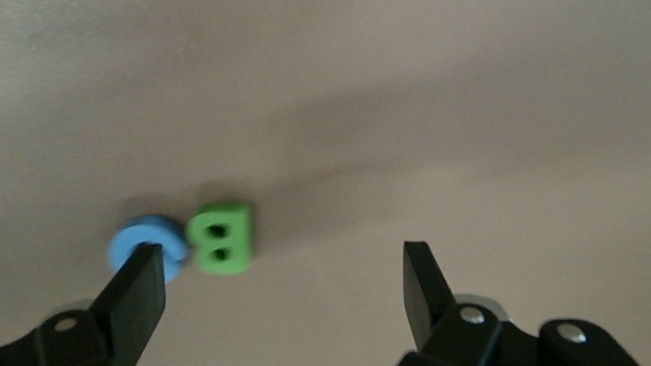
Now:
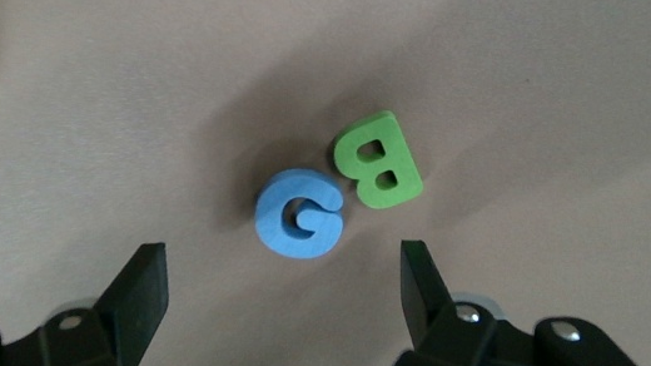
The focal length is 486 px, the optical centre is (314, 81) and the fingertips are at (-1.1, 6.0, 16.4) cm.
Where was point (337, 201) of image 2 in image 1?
[179, 255]
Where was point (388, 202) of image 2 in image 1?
[215, 270]
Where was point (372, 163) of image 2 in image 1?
[214, 240]
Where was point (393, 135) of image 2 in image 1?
[239, 226]
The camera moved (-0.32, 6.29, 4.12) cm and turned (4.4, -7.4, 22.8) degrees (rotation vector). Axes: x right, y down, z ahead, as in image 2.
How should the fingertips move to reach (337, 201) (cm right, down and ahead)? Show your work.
Same point in image 1: (179, 255)
Lens distortion: small
With the camera's turn undone = (179, 255) rotated by (-4.4, 7.4, -22.8) degrees = (325, 322)
Shift in y = 322 − 201 = 121 px
Pixels from centre = 322 − 81 = 241 px
Depth = (focal length × move down − pixels from centre × move ahead) / shift = (486 × 6.29 − 241 × 4.12) / 121 = (3056.94 − 992.92) / 121 = 2064.02 / 121 = 17.1 cm
Right of the camera = (x − centre x) × depth / focal length = (337 − 314) × 17.1 / 486 = 0.8 cm
Down from the camera = (y − centre y) × depth / focal length = (201 − 81) × 17.1 / 486 = 4.2 cm
Offset = (right, down, depth) − fingertips = (0.8, 4.2, 17.1) − (-1.1, 6.0, 16.4) = (1.9, -1.8, 0.7) cm
Between the fingers? maybe
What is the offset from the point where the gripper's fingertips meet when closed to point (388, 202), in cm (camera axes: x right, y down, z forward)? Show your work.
Same point in image 1: (215, 270)
Lens distortion: small
With the camera's turn undone = (215, 270) rotated by (-4.4, 7.4, -22.8) degrees = (365, 324)
Shift in y = 324 − 202 = 122 px
Pixels from centre = 324 − 81 = 243 px
Depth = (focal length × move down − pixels from centre × move ahead) / shift = (486 × 6.29 − 243 × 4.12) / 122 = (3056.94 − 1001.16) / 122 = 2055.78 / 122 = 16.9 cm
Right of the camera = (x − centre x) × depth / focal length = (388 − 314) × 16.9 / 486 = 2.6 cm
Down from the camera = (y − centre y) × depth / focal length = (202 − 81) × 16.9 / 486 = 4.2 cm
Offset = (right, down, depth) − fingertips = (2.6, 4.2, 16.9) − (-1.1, 6.0, 16.4) = (3.7, -1.8, 0.5) cm
Between the fingers? maybe
